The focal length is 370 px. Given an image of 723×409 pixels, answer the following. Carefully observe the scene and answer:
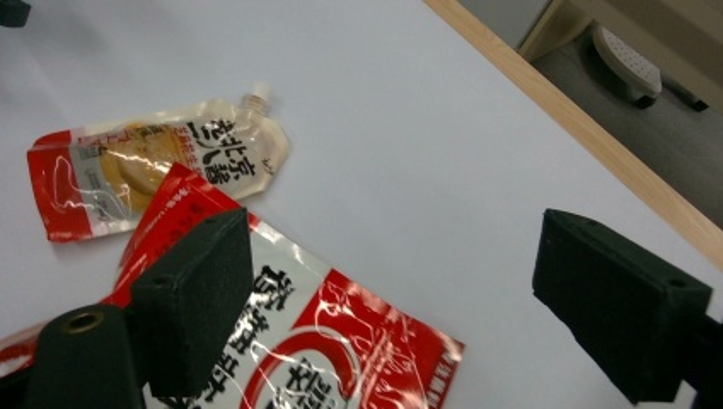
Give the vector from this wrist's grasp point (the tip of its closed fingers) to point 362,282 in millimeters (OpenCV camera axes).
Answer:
(-8, 47, 144)

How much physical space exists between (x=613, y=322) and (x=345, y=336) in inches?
7.12

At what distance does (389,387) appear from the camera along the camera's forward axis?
0.221 meters

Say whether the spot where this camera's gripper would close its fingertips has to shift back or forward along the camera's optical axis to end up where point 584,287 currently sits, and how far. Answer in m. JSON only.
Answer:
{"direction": "back", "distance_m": 0.031}

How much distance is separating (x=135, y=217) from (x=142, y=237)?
29mm

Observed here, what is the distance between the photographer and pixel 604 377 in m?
0.262

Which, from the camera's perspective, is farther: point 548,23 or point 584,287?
point 548,23

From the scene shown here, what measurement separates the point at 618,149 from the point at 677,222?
100 millimetres

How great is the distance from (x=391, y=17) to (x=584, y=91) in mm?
1447

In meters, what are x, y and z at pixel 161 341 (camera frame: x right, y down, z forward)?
(-0.035, 0.024, 0.065)

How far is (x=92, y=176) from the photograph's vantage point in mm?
229

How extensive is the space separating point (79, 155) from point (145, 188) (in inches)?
1.73

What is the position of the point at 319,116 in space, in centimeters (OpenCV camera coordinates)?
(-3.6, -7.6, 32.4)

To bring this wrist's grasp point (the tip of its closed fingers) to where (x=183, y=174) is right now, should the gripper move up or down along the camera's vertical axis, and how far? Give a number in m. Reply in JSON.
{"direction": "up", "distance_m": 0.026}

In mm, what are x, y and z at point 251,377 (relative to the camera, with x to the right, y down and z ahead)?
(-62, 98, 208)

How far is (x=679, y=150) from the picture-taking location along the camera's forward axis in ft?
4.824

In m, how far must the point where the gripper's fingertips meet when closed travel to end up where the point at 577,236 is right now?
0.049

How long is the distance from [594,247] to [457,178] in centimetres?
25.1

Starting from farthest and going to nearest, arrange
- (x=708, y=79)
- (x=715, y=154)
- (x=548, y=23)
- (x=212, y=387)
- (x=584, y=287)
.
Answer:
(x=715, y=154)
(x=548, y=23)
(x=708, y=79)
(x=212, y=387)
(x=584, y=287)

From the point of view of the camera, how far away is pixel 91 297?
8.38 inches

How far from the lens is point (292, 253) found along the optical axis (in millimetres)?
250

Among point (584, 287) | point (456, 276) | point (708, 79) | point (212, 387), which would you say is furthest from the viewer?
point (708, 79)

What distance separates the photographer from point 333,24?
0.394 m

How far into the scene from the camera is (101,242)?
229mm

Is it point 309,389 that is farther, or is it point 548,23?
point 548,23

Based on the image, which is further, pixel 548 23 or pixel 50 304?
pixel 548 23

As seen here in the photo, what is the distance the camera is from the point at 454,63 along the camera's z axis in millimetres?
408
